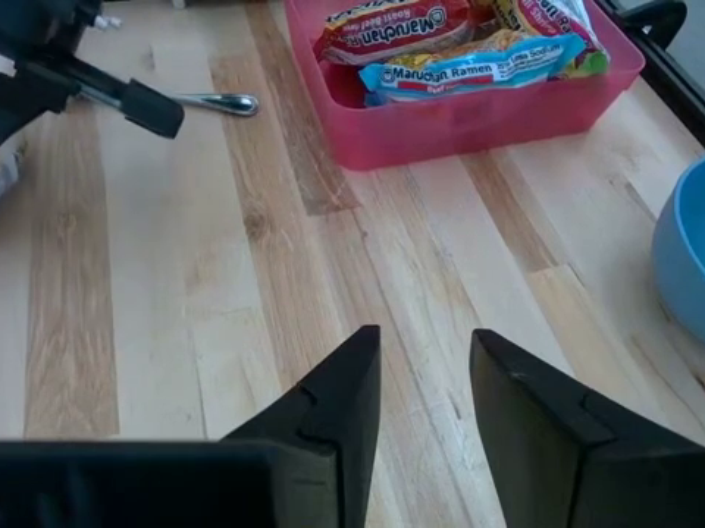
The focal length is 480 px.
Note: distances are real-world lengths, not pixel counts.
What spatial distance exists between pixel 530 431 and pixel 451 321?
0.784ft

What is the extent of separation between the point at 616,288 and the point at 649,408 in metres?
0.084

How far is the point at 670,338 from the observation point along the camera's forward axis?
0.307 metres

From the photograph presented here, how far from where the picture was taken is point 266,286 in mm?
313

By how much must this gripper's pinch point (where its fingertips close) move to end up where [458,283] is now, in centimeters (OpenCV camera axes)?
(5.5, -0.5, 21.3)

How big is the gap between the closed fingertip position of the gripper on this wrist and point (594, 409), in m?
0.047

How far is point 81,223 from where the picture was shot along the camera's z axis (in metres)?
0.332

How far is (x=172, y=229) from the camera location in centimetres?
33.3

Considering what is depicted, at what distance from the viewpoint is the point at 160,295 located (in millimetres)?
307

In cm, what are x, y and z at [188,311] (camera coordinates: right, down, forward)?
(-10.0, 2.9, 30.2)

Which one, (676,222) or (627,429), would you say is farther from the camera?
(676,222)

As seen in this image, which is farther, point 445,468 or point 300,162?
point 300,162

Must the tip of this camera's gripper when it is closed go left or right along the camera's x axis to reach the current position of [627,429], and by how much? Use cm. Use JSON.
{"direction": "right", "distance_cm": 1.8}

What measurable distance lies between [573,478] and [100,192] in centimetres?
36.1

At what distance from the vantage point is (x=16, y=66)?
259 mm

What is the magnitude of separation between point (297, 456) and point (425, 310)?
27.4 cm

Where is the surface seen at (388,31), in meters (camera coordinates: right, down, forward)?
(0.026, -0.165, 0.337)

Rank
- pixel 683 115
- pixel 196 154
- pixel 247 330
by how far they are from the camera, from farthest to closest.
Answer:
1. pixel 683 115
2. pixel 196 154
3. pixel 247 330

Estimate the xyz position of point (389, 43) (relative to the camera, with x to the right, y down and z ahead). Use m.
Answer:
(0.027, -0.157, 0.339)

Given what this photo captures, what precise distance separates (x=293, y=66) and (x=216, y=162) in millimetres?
128

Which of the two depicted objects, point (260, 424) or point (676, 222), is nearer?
point (260, 424)

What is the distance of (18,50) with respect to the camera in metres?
0.253

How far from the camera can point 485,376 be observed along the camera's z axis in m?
0.089

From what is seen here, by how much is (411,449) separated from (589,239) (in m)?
0.206

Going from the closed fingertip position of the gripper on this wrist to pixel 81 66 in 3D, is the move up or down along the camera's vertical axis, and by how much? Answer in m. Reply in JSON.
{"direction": "up", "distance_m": 0.128}

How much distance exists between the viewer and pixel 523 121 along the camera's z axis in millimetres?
366

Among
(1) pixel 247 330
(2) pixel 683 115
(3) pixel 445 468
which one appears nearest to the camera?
(3) pixel 445 468
